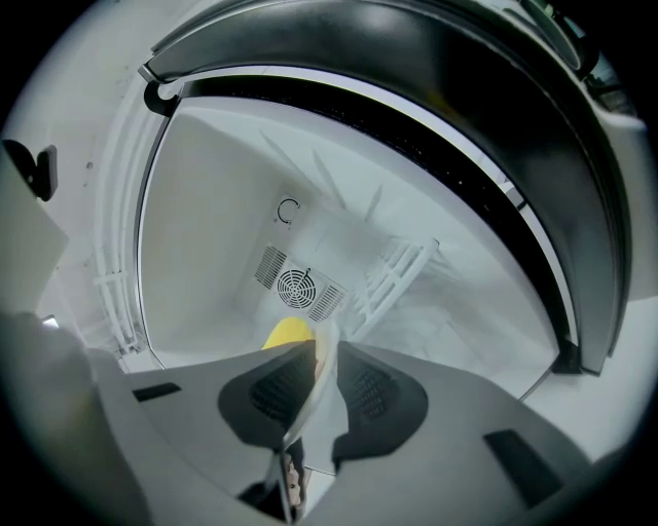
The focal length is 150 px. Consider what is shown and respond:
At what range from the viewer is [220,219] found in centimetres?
19.7

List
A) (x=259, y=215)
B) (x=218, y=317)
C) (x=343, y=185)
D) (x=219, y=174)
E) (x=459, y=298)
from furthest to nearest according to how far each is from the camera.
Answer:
(x=218, y=317) > (x=259, y=215) > (x=459, y=298) > (x=219, y=174) > (x=343, y=185)

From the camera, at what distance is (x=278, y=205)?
277 mm

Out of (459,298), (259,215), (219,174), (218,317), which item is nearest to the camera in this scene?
(219,174)

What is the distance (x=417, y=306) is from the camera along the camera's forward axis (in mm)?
257

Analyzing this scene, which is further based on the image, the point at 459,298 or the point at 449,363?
the point at 459,298

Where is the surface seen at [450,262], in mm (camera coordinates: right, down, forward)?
(96, 0, 100)

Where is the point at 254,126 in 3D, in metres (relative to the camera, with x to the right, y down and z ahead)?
(-0.044, -0.084, 0.073)

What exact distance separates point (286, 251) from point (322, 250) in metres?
0.071

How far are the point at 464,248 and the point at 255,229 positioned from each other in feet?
1.012

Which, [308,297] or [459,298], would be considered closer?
[459,298]

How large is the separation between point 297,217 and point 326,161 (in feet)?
0.662

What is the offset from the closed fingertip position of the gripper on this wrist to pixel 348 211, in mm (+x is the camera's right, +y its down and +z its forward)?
(41, -131, 119)

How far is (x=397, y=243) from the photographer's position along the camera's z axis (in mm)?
167

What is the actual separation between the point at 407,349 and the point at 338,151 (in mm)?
330

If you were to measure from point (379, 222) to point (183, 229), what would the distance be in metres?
0.232

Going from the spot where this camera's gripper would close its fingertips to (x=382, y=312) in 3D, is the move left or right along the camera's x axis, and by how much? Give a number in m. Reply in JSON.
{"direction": "right", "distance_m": 0.050}

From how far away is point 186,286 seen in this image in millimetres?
199

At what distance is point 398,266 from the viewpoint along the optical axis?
0.407 feet

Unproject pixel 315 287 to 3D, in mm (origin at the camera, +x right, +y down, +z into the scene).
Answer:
(-19, 46, 290)

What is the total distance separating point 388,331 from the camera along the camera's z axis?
27.8 centimetres

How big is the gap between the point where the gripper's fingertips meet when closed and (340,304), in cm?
18.9

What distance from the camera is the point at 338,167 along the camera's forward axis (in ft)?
0.263

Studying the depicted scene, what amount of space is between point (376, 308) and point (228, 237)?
0.246 metres

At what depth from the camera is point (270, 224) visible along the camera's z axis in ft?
0.943

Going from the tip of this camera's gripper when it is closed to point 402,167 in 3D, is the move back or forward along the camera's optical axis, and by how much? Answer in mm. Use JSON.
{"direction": "back", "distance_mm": 53}

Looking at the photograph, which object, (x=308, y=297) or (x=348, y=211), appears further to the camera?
(x=308, y=297)
